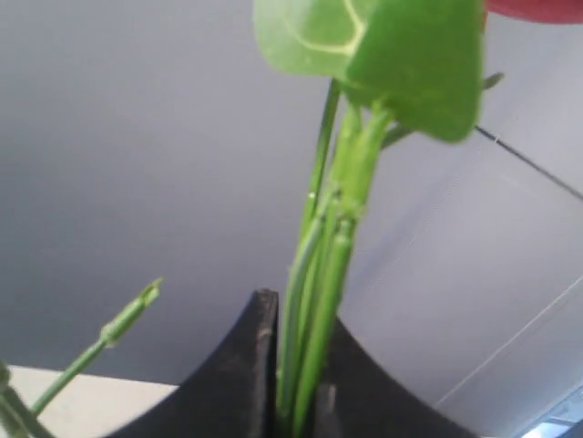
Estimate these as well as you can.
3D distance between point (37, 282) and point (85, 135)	26.7cm.
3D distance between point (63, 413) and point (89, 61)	38.6cm.
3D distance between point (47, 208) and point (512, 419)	170.6cm.
